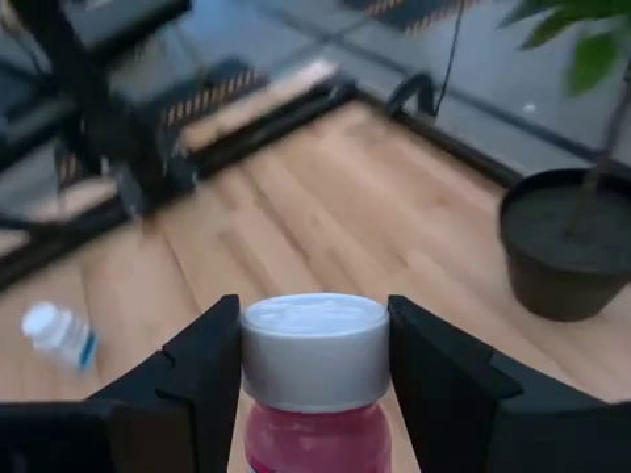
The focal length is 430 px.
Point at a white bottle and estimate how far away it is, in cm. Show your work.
Position in the image: (61, 335)
Edge pixels: (25, 315), (94, 353)
Span in pixels = sqrt((94 - 25)**2 + (353 - 315)**2) = 79 px
True span ~ 8.9 cm
Distance from the camera = focal length * true span / span in pixels = 430 * 8.9 / 79 = 48.4 cm
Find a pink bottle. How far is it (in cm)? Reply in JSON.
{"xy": [314, 334], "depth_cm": 9.1}
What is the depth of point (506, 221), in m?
0.379
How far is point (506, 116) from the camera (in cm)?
186.3
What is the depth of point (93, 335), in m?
0.522
